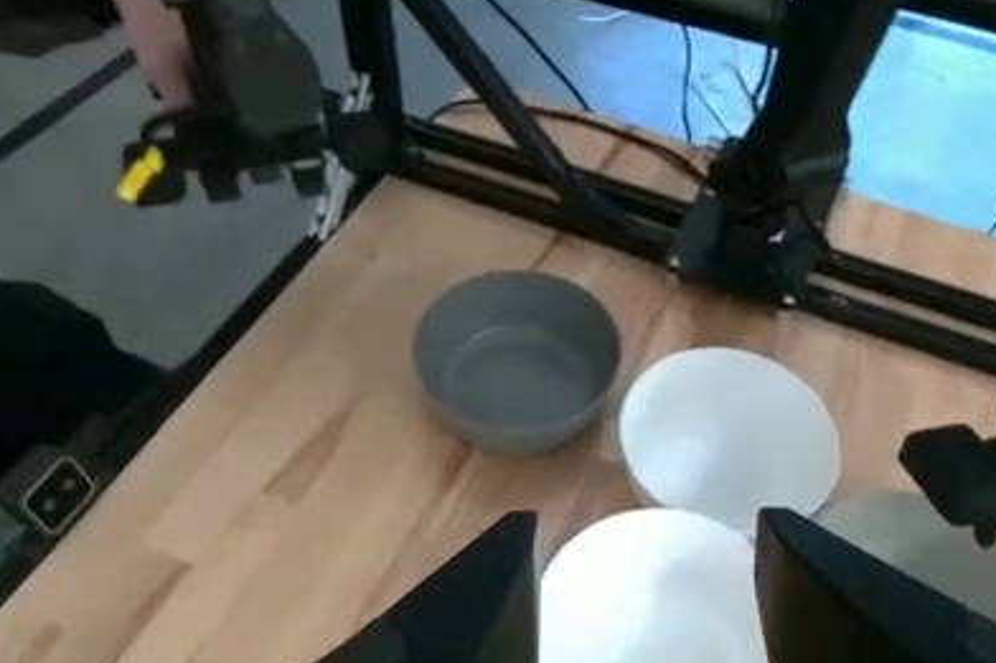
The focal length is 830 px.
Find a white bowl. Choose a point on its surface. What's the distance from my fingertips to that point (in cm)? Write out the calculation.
Where the fingertips would meet: pixel (659, 543), depth ~ 10.9 cm
White bowl: pixel (730, 440), depth ~ 64.0 cm
Ahead = object depth - fingertip depth = 64.0 - 10.9 = 53.1 cm
Right of the fingertips ~ 10.6 cm
Down from the fingertips ~ 1.0 cm
Total distance = sqrt(ahead**2 + right**2 + down**2) = sqrt(53.1**2 + 10.6**2 + 1.0**2) = 54.2 cm
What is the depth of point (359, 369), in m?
0.68
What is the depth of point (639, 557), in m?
0.55
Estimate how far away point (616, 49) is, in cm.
242.3
